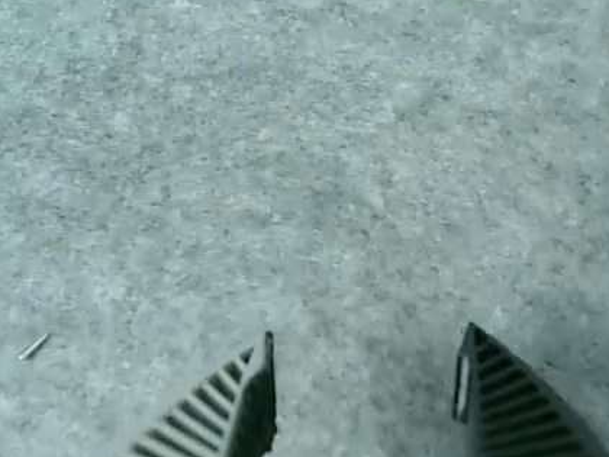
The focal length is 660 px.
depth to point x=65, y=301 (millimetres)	165
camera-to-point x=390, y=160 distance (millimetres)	170
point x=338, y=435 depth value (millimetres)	153
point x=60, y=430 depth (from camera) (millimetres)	157
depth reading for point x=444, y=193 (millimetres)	166
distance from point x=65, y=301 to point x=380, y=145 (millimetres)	88
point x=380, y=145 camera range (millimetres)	171
